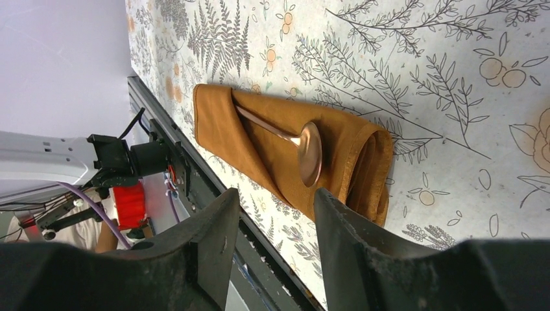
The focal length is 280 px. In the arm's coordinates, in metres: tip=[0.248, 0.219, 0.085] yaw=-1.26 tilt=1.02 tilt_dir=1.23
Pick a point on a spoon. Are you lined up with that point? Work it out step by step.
Spoon: at (306, 140)
Spot straight below the gripper: (340, 171)
Offset right in the image: about -0.045 m
Offset up in the image: about 0.008 m
Image right, in the arm's axes = (cos(yaw), sin(yaw)) = (cos(-1.26), sin(-1.26)) = (0.306, -0.952)
Image up, in the arm's axes = (-sin(yaw), cos(yaw)) = (0.952, 0.306)
Move = offset right * image right + offset up * image up = -0.045 * (0.306, -0.952) + 0.008 * (0.952, 0.306) = (-0.006, 0.045) m
New position = tip + move = (0.248, 0.219) + (-0.006, 0.045) = (0.242, 0.264) m
Distance to move = sqrt((-0.006)^2 + 0.045^2) = 0.045 m
Lined up (within 0.02 m)? 0.045 >= 0.02, so no
